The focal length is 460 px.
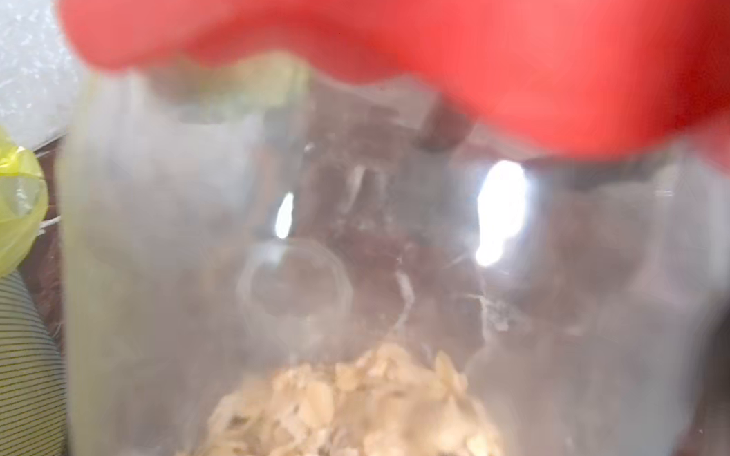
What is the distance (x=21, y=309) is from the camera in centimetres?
25.8

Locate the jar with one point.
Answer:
(387, 271)

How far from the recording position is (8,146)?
229mm

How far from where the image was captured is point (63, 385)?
1.014 feet

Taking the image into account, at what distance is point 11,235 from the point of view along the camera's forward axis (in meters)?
0.20

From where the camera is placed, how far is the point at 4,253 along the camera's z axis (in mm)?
190

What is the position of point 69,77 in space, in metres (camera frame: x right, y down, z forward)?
(-0.375, -0.178, 0.563)

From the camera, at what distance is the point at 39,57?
20.57 inches

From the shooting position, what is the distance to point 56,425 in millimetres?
290

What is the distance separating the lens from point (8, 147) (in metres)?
0.23
